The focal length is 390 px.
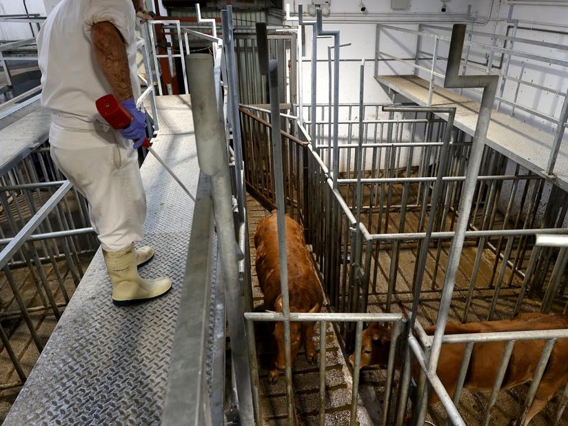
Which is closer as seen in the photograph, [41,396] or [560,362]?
[41,396]

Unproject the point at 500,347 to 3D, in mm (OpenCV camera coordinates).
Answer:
(1604, 996, 2825)

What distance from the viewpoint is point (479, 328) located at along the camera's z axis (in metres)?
2.87

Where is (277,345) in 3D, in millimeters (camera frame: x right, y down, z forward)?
(-48, 1125, 3335)

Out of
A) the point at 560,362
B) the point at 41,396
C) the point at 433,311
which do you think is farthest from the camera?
the point at 433,311

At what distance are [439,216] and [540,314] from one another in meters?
2.72

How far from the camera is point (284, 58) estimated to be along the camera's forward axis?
8302mm

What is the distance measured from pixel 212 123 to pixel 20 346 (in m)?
4.09

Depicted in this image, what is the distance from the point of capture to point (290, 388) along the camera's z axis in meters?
2.36

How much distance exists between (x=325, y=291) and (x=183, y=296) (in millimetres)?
3944

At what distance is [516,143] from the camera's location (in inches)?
200

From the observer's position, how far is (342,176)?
9.99 m

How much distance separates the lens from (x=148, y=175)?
13.5 ft

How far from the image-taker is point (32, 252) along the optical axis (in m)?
4.40

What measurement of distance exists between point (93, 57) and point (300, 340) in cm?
258

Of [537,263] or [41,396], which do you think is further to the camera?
[537,263]

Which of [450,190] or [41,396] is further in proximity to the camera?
[450,190]

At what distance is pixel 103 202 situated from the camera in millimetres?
2056

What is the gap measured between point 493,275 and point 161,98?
5.95 meters

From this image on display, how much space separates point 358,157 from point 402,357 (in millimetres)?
1738

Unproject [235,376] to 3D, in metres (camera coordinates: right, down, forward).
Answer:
(-0.21, 0.73, 1.76)

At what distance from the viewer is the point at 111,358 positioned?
1926mm

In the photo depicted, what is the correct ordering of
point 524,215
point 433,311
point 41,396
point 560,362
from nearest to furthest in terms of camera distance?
point 41,396 < point 560,362 < point 433,311 < point 524,215
